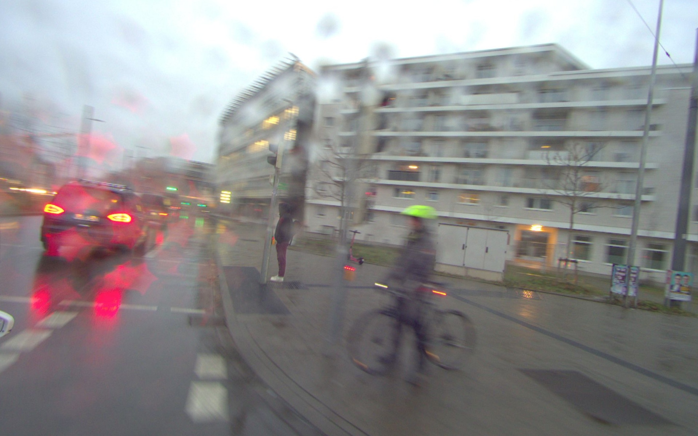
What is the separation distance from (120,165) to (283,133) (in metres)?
3.87

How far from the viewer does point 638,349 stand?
20.1 feet

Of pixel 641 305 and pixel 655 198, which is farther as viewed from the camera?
pixel 655 198

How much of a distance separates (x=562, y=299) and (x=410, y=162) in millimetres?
32604

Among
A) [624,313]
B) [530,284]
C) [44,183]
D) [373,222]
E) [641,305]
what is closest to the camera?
[373,222]

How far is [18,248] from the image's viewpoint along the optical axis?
8.70 metres

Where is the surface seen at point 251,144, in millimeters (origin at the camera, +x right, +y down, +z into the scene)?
(-18479, -14933, 67033)

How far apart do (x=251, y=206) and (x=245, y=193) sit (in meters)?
2.58

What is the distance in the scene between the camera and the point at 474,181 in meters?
37.8

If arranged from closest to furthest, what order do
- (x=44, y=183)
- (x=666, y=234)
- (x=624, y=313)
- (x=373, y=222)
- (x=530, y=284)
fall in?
(x=373, y=222) → (x=44, y=183) → (x=624, y=313) → (x=530, y=284) → (x=666, y=234)

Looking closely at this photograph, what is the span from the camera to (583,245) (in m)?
34.5

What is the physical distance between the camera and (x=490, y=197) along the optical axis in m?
37.6

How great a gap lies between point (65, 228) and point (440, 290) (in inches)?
323

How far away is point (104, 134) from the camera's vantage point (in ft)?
26.5

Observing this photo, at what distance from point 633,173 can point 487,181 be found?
1241 centimetres

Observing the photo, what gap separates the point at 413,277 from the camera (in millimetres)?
3886

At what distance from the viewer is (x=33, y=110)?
18.7m

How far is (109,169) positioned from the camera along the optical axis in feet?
27.0

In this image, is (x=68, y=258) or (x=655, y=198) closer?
(x=68, y=258)

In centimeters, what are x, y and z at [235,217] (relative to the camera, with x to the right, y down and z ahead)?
(-2257, -205, 7023)

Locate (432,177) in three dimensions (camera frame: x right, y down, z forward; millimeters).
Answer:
(9241, -5456, 40618)

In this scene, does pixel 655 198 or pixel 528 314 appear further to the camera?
pixel 655 198

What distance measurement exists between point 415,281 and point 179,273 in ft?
21.7
